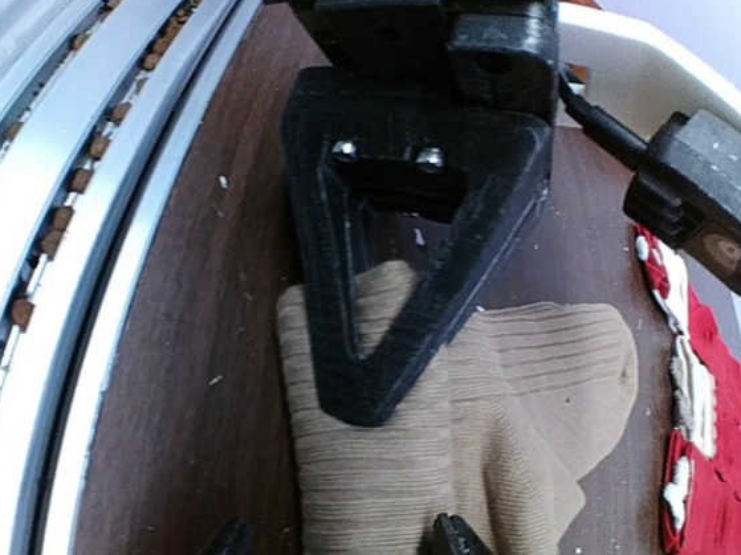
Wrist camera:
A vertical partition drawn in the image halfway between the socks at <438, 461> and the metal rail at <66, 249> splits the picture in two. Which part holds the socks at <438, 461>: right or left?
right
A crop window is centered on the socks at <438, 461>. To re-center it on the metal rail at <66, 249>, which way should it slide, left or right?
left
